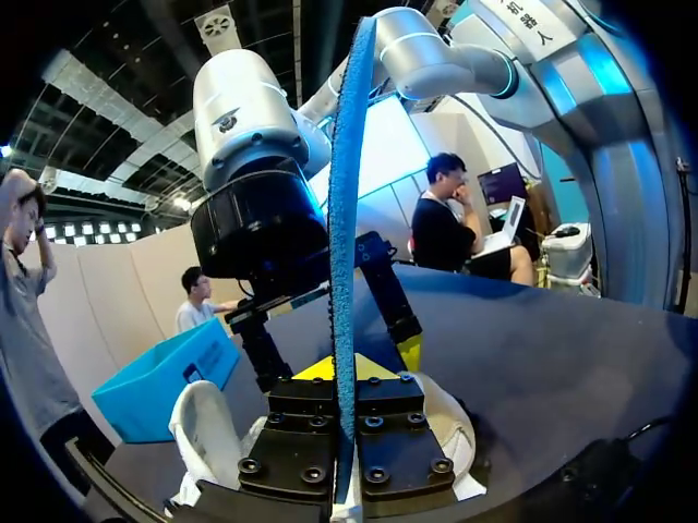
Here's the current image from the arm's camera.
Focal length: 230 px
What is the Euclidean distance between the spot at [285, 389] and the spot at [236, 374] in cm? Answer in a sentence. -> It's about 53.5 centimeters.
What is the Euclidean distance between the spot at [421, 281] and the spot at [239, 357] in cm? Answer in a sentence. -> It's about 57.7 centimeters.
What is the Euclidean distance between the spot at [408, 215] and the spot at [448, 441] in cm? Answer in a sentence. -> It's about 207.5 centimeters.
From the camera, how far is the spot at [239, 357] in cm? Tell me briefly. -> Close to 59.5 centimeters.
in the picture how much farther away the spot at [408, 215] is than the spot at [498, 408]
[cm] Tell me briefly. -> By about 186.1 centimeters.
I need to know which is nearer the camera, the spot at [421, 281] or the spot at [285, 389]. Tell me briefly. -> The spot at [285, 389], I think.
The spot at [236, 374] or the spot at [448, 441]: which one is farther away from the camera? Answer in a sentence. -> The spot at [236, 374] is farther.
